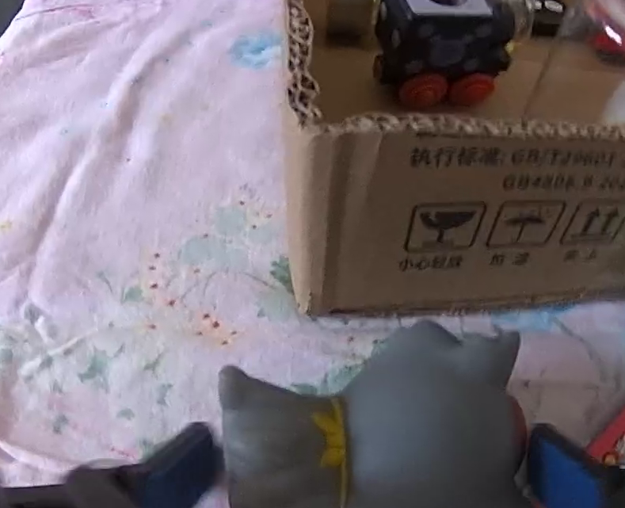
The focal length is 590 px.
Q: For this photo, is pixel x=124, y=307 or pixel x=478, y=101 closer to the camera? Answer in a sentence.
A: Comparing pixel x=124, y=307 with pixel x=478, y=101, the nearer to the camera is pixel x=124, y=307.
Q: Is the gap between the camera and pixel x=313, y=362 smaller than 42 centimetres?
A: yes
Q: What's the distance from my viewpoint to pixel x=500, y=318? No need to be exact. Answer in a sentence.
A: Judging by eye, pixel x=500, y=318 is 19 centimetres from the camera.
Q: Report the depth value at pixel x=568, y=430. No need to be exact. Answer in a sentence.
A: Judging by eye, pixel x=568, y=430 is 16 centimetres from the camera.
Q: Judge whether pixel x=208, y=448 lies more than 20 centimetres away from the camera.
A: no
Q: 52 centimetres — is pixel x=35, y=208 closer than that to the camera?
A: yes
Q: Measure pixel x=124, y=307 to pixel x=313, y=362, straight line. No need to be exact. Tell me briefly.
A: Straight-line distance, pixel x=124, y=307 to pixel x=313, y=362: 6 centimetres.
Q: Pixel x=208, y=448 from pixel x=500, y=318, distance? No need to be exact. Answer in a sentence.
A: Pixel x=500, y=318 lies at a distance from pixel x=208, y=448 of about 11 centimetres.
